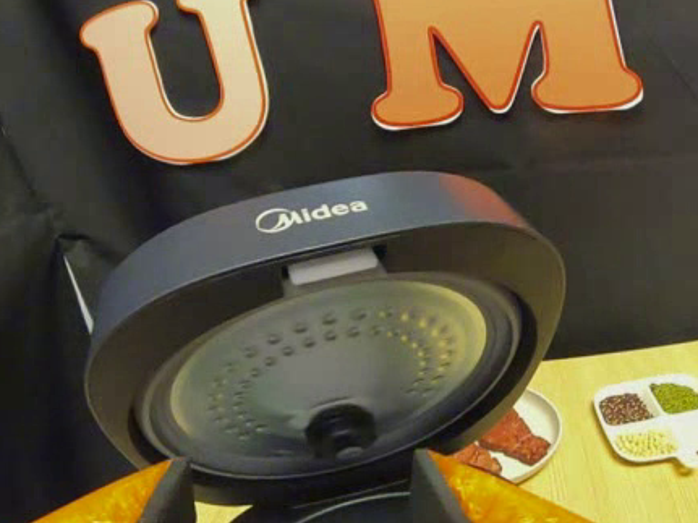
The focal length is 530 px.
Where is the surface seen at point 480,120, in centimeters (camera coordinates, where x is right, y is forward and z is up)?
(17.4, 63.4, 20.4)

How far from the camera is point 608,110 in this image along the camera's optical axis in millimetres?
577

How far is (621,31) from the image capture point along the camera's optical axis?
0.53 metres

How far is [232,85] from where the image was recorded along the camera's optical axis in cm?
70.5

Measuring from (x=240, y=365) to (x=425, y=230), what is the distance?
0.390ft

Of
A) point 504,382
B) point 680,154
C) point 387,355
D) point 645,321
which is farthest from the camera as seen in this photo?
point 645,321

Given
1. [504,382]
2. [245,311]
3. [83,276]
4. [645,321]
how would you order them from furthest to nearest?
1. [83,276]
2. [645,321]
3. [504,382]
4. [245,311]

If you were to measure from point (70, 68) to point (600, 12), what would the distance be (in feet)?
2.81

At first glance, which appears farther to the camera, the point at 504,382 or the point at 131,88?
the point at 131,88

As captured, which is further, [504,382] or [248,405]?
[504,382]

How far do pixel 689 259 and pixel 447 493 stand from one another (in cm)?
66.7

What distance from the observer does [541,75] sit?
587 millimetres

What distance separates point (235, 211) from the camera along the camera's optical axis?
18.0 centimetres

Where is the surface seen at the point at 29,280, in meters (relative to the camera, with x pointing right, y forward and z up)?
(-0.570, 0.803, -0.044)

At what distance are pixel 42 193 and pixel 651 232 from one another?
1021 millimetres

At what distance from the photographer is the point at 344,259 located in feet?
0.57

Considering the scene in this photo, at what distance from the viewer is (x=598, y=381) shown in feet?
2.15

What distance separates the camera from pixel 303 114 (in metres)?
0.69

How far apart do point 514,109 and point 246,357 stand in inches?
21.15

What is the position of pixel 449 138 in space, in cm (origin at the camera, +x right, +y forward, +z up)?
(13.5, 65.5, 18.1)

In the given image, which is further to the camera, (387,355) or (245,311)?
(387,355)

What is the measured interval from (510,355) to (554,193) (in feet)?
1.42

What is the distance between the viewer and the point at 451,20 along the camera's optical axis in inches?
23.13
